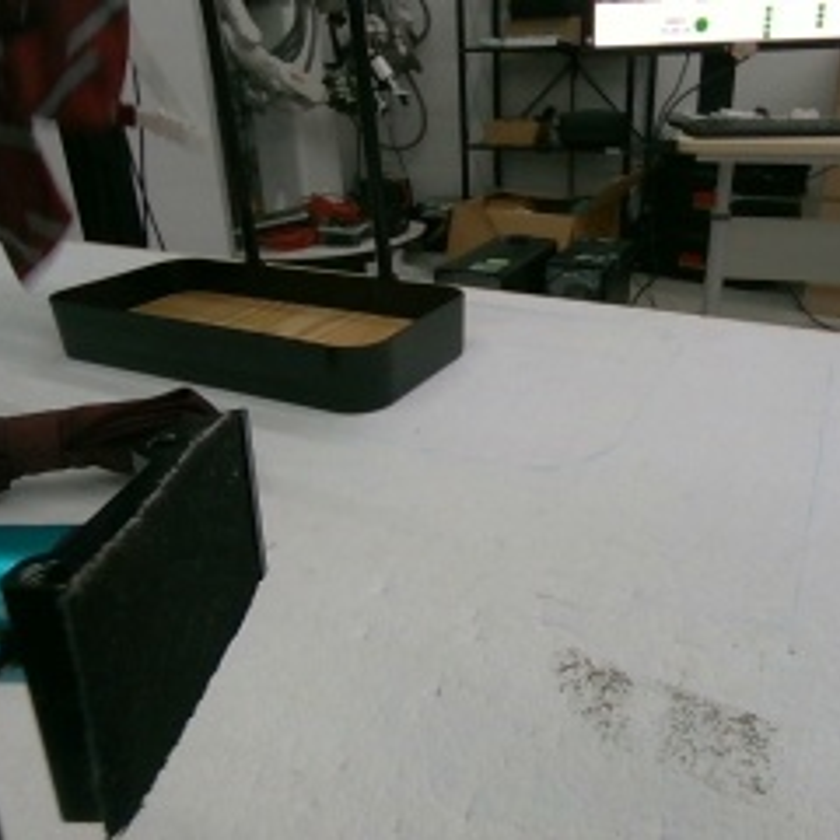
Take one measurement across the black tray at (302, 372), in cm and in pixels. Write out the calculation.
Real size ≈ 20.0 cm
Edge pixels: (53, 307), (456, 356)
Apparent size = √((456 − 53)² + (356 − 307)²) = 406 px
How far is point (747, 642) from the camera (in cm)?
19.4
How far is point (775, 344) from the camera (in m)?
0.39
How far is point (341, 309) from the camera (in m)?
0.42
